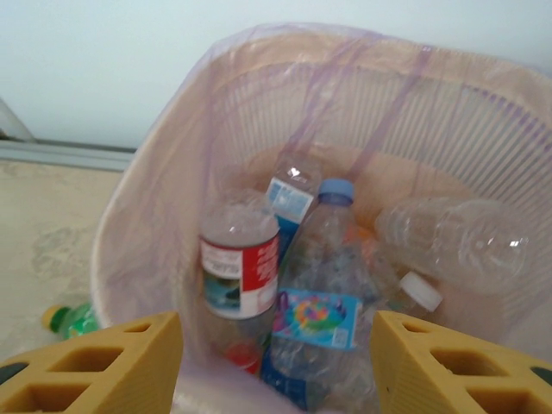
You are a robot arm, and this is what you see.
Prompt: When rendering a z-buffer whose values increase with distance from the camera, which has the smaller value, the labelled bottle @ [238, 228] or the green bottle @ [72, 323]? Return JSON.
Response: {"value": "the labelled bottle"}

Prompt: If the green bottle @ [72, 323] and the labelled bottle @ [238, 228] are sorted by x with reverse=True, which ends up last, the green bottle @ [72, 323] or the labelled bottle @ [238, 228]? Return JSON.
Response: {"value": "the green bottle"}

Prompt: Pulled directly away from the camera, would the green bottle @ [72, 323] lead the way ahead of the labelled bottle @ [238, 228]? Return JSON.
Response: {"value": "yes"}

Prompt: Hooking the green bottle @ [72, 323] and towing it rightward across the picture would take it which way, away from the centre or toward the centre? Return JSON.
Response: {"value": "toward the centre"}

